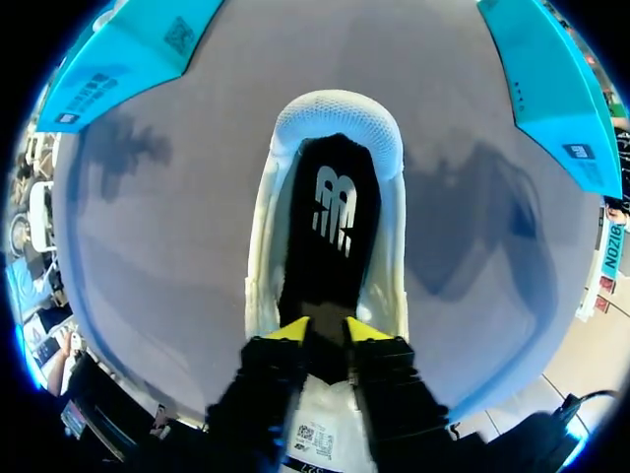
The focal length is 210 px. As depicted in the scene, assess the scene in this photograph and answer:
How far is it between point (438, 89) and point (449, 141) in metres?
0.060

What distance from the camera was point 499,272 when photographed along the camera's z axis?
19.9cm

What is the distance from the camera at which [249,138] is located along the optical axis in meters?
0.157

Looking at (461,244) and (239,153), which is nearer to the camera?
(239,153)

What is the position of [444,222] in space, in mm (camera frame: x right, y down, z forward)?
(114, -20, 181)

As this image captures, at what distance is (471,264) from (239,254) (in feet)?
0.802

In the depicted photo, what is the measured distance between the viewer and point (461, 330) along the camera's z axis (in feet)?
0.709

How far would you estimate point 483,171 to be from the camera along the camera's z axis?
6.67 inches

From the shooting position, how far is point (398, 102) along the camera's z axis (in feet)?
0.502

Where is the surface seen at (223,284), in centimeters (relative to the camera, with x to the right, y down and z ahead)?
(-10.6, 4.3, 18.8)

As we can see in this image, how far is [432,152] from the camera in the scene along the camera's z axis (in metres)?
0.165

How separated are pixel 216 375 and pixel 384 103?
39.1 cm

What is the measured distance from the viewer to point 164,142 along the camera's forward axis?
15.0cm

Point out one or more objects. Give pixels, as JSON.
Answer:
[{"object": "insole", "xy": [330, 218]}]

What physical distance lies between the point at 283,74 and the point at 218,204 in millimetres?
138

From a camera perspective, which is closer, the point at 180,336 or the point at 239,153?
the point at 239,153

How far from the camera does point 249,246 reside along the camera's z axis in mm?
180

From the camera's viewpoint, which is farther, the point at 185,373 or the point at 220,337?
the point at 185,373
